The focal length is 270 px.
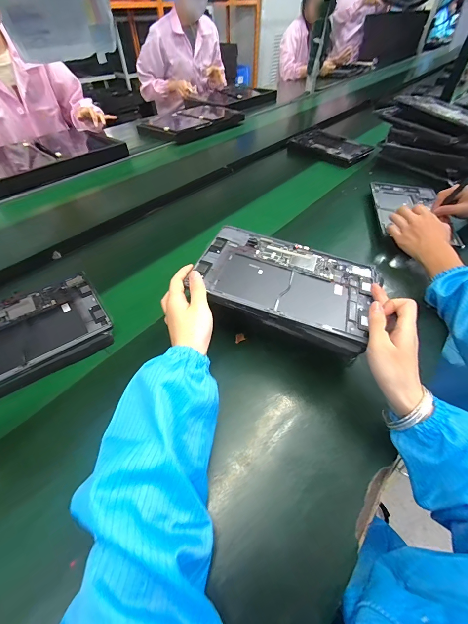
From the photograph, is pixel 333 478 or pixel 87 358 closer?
pixel 333 478

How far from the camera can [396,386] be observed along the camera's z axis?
29.8 cm

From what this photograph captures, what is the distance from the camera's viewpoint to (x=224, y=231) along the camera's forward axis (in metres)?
0.46

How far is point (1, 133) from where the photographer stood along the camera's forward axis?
103.3cm

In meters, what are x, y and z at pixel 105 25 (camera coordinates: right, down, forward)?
(-0.350, -0.783, 0.750)

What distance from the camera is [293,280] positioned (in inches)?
15.88

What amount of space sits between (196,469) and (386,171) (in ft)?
3.38

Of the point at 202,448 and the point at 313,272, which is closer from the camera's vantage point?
the point at 202,448

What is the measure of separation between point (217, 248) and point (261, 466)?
0.31 metres

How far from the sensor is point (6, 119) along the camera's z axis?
0.99 m

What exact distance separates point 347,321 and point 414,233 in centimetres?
33.5

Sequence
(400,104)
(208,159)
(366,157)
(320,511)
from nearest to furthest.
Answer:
(320,511) < (400,104) < (366,157) < (208,159)

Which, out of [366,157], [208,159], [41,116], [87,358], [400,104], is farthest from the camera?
[208,159]

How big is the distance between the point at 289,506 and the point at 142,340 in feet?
1.02

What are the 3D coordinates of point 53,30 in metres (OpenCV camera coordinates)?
(-0.443, -0.690, 0.671)

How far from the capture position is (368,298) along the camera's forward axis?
394 millimetres

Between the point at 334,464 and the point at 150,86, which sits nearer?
the point at 334,464

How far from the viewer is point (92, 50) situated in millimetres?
752

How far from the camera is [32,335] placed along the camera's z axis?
428 millimetres

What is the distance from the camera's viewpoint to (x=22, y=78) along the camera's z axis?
0.99 m

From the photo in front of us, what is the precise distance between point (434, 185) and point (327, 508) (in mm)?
954

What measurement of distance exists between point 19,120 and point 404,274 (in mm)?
1405

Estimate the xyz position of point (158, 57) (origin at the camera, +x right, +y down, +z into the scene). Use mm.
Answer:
(-399, -1350, 1455)
